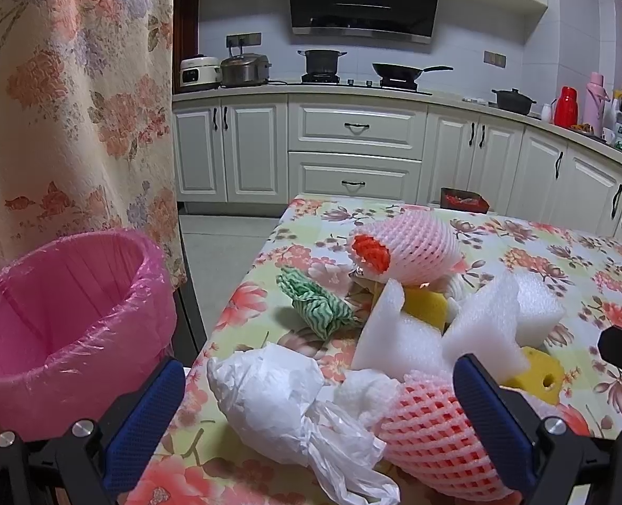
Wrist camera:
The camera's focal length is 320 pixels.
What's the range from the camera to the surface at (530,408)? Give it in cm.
6.9 cm
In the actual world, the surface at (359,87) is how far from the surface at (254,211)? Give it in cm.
94.7 cm
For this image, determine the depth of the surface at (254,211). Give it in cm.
194.0 cm
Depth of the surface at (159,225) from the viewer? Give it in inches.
23.4 in
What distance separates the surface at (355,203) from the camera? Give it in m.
0.580 m
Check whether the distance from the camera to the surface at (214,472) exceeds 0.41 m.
nope
